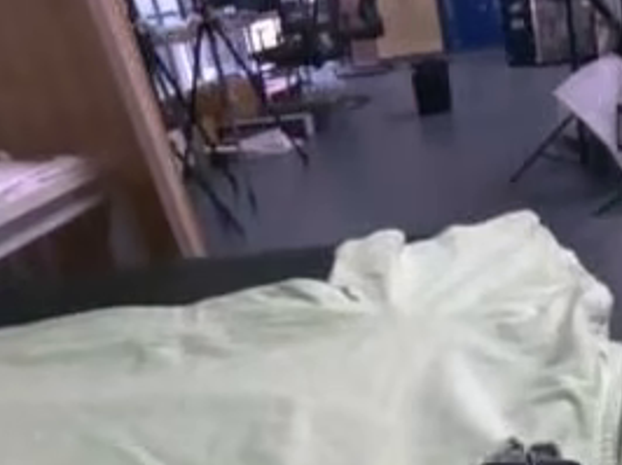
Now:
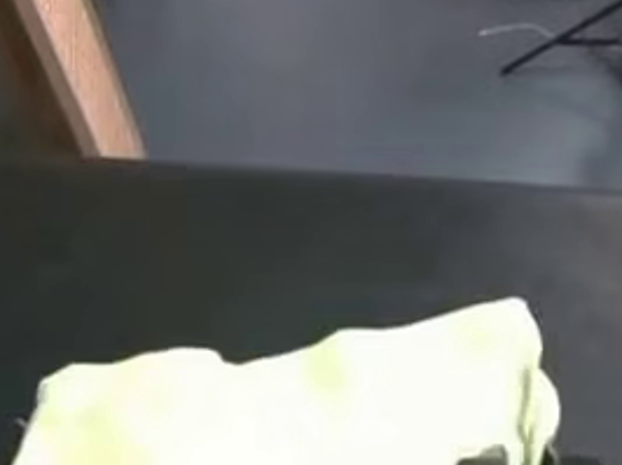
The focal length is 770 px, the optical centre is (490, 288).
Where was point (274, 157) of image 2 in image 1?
hidden
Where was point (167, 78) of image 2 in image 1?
hidden
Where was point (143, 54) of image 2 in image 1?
hidden
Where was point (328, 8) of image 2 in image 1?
hidden
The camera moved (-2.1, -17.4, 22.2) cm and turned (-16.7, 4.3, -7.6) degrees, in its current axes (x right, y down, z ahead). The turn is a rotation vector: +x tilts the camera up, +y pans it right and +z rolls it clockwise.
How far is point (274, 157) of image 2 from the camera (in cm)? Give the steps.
Match in image 1: hidden, so can't triangulate
Depth by eye ≈ 186.4 cm
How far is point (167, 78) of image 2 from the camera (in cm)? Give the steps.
Match in image 1: hidden, so can't triangulate
Depth by eye ≈ 217.9 cm
